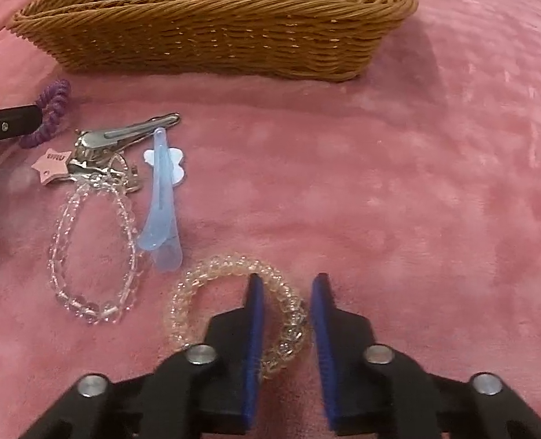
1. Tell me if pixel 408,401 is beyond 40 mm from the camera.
yes
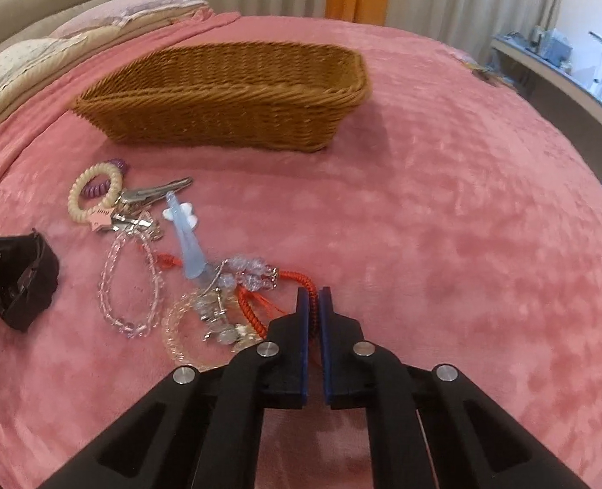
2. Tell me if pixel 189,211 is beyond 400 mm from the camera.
no
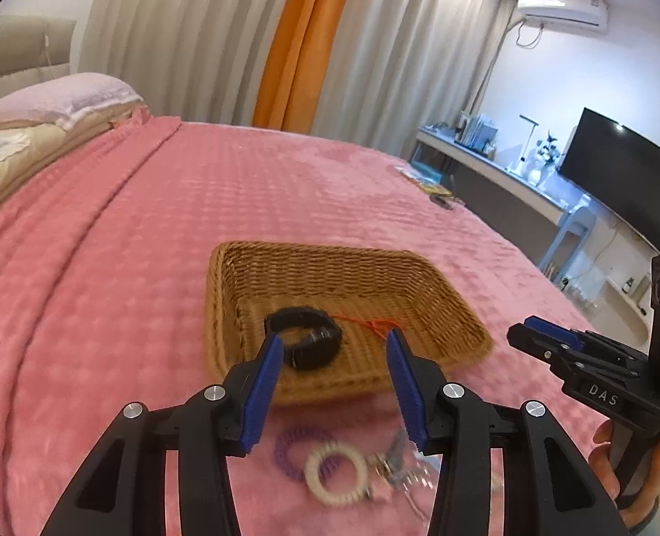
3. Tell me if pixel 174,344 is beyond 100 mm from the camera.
yes
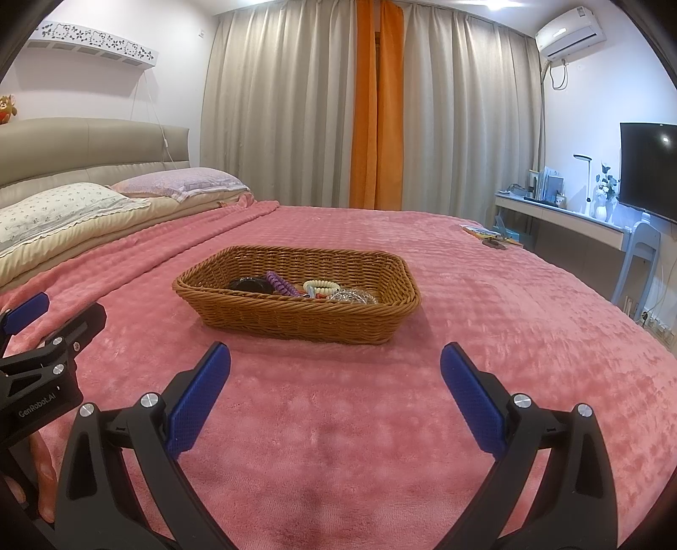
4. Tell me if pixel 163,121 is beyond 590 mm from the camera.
yes
